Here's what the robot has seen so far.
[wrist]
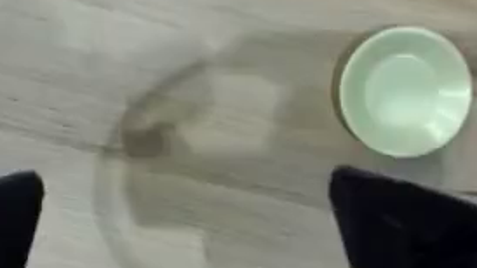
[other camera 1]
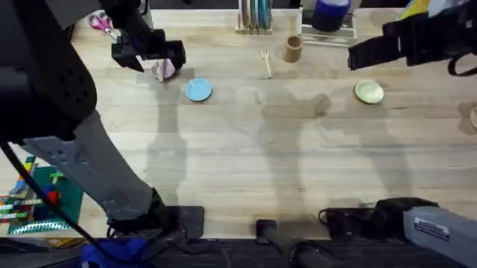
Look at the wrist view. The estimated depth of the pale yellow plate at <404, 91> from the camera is 0.391 m.
